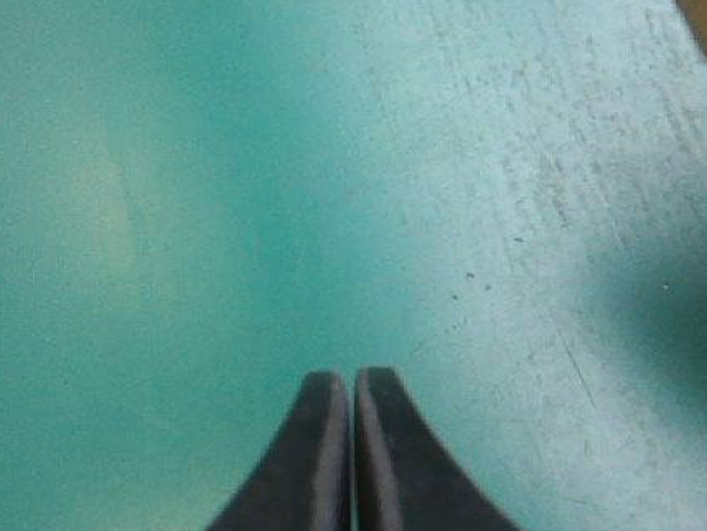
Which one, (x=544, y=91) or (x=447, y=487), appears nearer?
(x=447, y=487)

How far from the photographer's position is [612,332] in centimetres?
38.7

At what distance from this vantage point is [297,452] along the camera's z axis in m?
0.093

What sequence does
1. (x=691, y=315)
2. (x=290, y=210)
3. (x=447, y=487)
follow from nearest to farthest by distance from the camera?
1. (x=447, y=487)
2. (x=691, y=315)
3. (x=290, y=210)

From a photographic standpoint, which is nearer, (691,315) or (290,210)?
(691,315)

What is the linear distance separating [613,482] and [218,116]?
0.283m

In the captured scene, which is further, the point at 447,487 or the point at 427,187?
the point at 427,187

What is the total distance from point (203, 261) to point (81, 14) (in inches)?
7.75

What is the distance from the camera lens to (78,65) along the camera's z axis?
19.78 inches

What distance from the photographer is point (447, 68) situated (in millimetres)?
445

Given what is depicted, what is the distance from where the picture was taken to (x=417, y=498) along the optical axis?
0.083m

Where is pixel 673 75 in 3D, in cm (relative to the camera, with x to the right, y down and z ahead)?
(16.3, -9.7, 41.6)

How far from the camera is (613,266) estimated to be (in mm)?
395

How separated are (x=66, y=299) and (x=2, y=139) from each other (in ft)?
0.392

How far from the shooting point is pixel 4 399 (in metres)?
0.447

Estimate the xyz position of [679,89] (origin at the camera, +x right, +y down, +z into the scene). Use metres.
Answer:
(0.165, -0.089, 0.412)

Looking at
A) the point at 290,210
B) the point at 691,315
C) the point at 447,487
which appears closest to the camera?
the point at 447,487

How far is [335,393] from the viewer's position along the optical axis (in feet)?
0.360

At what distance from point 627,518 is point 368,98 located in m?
0.246

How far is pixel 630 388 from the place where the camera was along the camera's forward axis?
378mm

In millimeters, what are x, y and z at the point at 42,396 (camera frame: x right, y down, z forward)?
(-167, 70, 442)

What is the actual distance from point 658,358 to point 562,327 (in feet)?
0.143

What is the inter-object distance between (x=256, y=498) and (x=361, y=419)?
0.022 m
